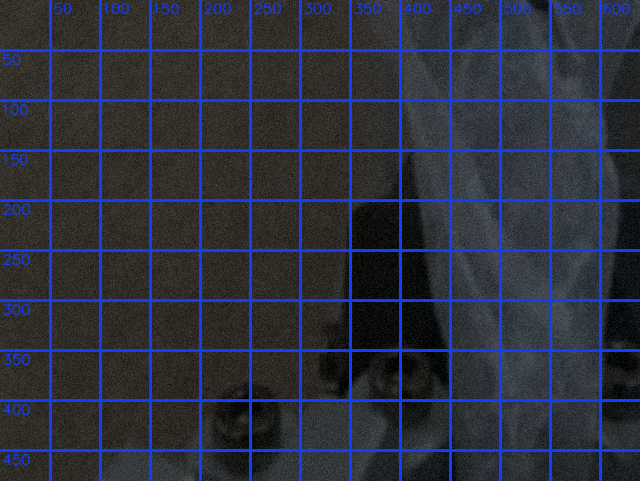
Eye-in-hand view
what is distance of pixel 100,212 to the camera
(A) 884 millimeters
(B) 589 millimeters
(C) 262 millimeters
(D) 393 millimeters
(D)
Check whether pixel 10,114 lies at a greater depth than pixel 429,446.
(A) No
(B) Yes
(B)
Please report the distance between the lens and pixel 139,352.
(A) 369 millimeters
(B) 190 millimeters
(A)
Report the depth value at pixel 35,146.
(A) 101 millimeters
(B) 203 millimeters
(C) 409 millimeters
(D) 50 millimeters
(C)
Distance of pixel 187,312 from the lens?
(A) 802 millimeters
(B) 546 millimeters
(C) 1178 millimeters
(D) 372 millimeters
(D)
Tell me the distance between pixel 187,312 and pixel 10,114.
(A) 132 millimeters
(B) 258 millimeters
(A)
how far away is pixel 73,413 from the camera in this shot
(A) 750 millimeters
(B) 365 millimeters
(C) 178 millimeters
(B)
